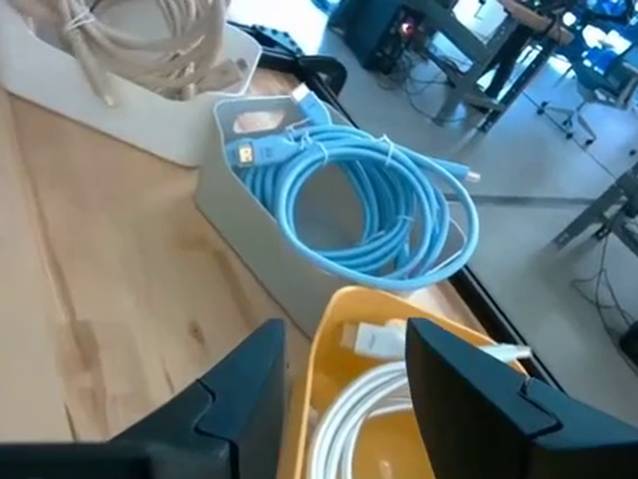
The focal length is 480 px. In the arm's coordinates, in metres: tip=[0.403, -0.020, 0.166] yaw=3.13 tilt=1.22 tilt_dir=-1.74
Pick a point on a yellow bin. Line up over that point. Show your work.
Yellow bin: at (333, 336)
Where the gripper would land: below the image
Error right in the image: about 0.060 m
Error up in the image: about 0.118 m
Image right, in the arm's axes = (cos(yaw), sin(yaw)) = (cos(3.13), sin(3.13)) = (-1.000, 0.012)
Image up, in the arm's axes = (-sin(yaw), cos(yaw)) = (-0.012, -1.000)
Move = error right * image right + error up * image up = 0.060 * (-1.000, 0.012) + 0.118 * (-0.012, -1.000) = (-0.061, -0.117) m
New position = tip + move = (0.403, -0.020) + (-0.061, -0.117) = (0.342, -0.137) m
Distance to move = sqrt((-0.061)^2 + (-0.117)^2) = 0.132 m
Lined up before the move (within 0.02 m)? 0.132 >= 0.02, so no
